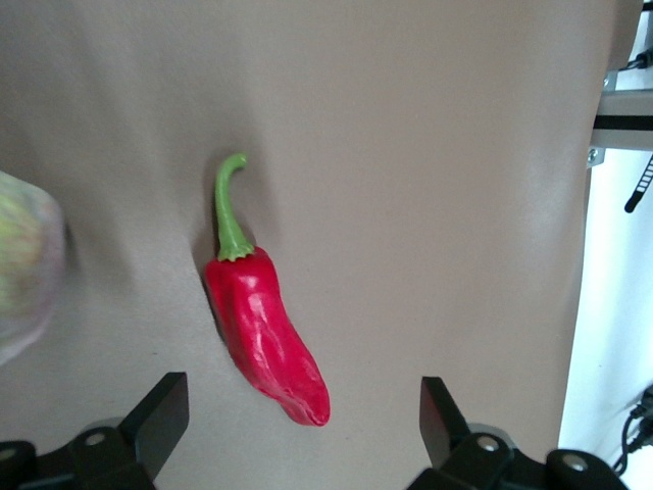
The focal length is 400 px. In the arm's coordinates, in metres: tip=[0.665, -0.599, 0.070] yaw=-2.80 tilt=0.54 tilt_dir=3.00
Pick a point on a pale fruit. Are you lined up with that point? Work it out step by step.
Pale fruit: at (20, 267)
Spot straight below the gripper: (269, 348)
Gap right in the image ≈ -0.081 m
Gap up in the image ≈ 0.074 m
Image right, in the arm's axes = (cos(yaw), sin(yaw)) = (cos(-2.80), sin(-2.80)) = (-0.942, -0.335)
Image up, in the arm's axes = (-sin(yaw), cos(yaw)) = (0.335, -0.942)
Move = gap right × image right + gap up × image up = -0.081 × (-0.942, -0.335) + 0.074 × (0.335, -0.942) = (0.101, -0.043) m
Target = tip + move = (0.665, -0.599) + (0.101, -0.043) = (0.766, -0.642) m
Distance to move = √(0.101² + (-0.043)²) = 0.110 m
Lined up (within 0.02 m)? 0.110 ≥ 0.02, so no
